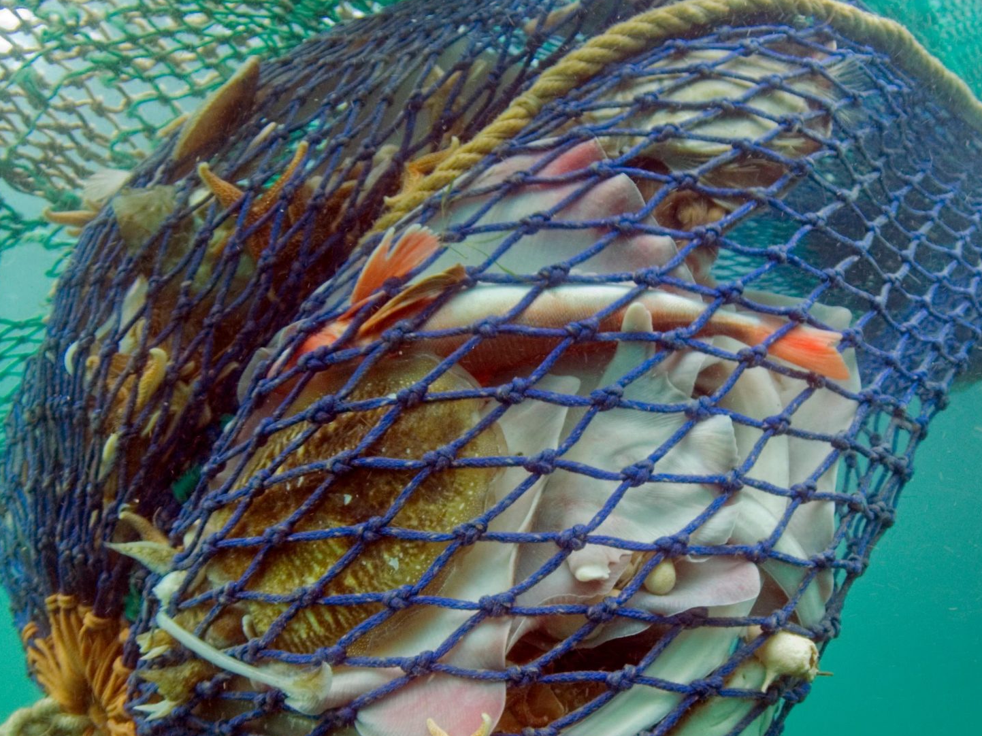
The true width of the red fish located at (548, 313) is 5.0 centimetres.
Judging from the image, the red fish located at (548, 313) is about 32.8 centimetres long.
